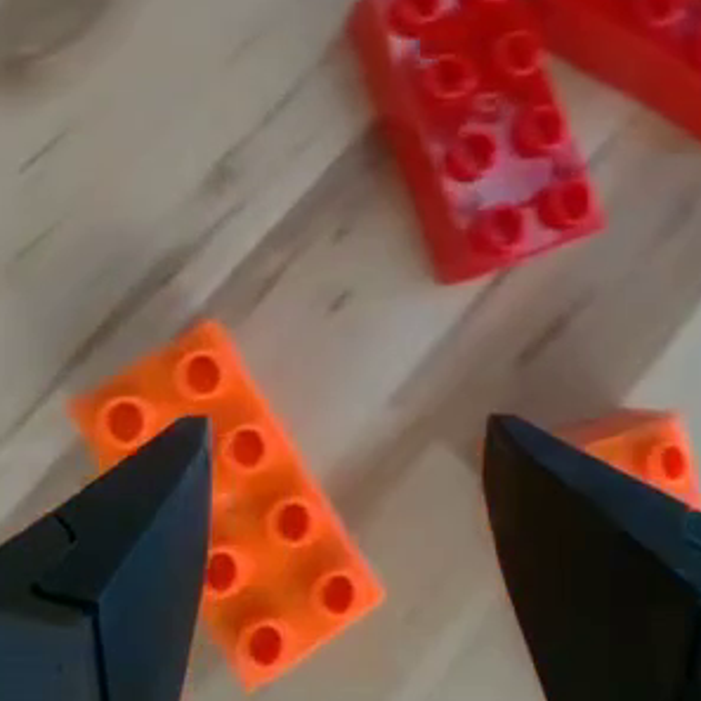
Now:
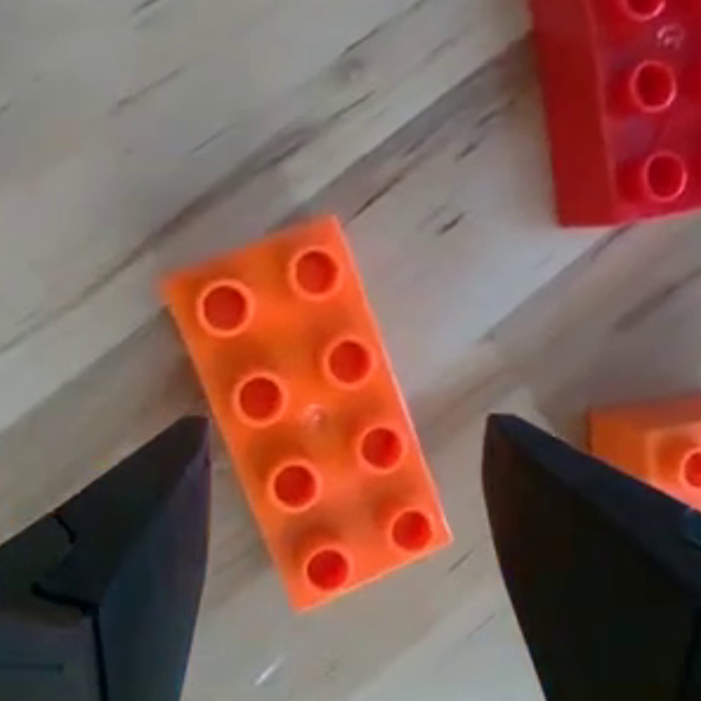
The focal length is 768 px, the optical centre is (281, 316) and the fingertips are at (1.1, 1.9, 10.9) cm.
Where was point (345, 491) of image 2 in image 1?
[267, 569]
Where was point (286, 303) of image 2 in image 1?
[180, 407]
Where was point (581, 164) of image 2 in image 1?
[440, 227]
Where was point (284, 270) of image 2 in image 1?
[172, 378]
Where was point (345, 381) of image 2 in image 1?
[248, 466]
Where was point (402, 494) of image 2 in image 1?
[323, 562]
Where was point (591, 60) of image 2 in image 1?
[420, 138]
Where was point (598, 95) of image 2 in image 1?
[434, 167]
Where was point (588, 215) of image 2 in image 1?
[458, 272]
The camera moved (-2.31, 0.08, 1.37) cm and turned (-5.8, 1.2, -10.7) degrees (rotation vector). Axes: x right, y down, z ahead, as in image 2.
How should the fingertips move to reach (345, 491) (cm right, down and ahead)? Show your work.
Match in image 1: (267, 569)
Lens distortion: small
Corrected for the turn = (267, 569) rotated by (5.8, -1.2, 10.7) degrees = (213, 478)
Parallax in x = 213 − 345 = -132 px
Pixels from centre = 213 − 281 = -68 px
Depth = (focal length × move right − pixels from centre × move ahead) ÷ parallax = (768 × (-2.31) − (-68) × 1.37) ÷ (-132) = (-1774.08 − (-93.16)) ÷ (-132) = -1680.92 ÷ (-132) = 12.7 cm
Right of the camera = (x − centre x) × depth ÷ focal length = (345 − 281) × 12.7 ÷ 768 = 1.1 cm
Down from the camera = (y − centre y) × depth ÷ focal length = (491 − 316) × 12.7 ÷ 768 = 2.9 cm
From the fingertips = (right, down, depth) − fingertips = (1.1, 2.9, 12.7) − (1.1, 1.9, 10.9) = (0.0, 1.0, 1.8) cm
Between the fingers? maybe
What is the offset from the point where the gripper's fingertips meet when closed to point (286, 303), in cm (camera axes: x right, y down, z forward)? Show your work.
Match in image 1: (180, 407)
Lens distortion: small
Corrected for the turn = (180, 407) rotated by (5.8, -1.2, 10.7) degrees = (156, 308)
Parallax in x = 156 − 286 = -130 px
Pixels from centre = 156 − 281 = -125 px
Depth = (focal length × move right − pixels from centre × move ahead) ÷ parallax = (768 × (-2.31) − (-125) × 1.37) ÷ (-130) = (-1774.08 − (-171.25)) ÷ (-130) = -1602.83 ÷ (-130) = 12.3 cm
Right of the camera = (x − centre x) × depth ÷ focal length = (286 − 281) × 12.3 ÷ 768 = 0.1 cm
Down from the camera = (y − centre y) × depth ÷ focal length = (303 − 316) × 12.3 ÷ 768 = -0.2 cm
From the fingertips = (right, down, depth) − fingertips = (0.1, -0.2, 12.3) − (1.1, 1.9, 10.9) = (-1.0, -2.1, 1.4) cm
Between the fingers? no
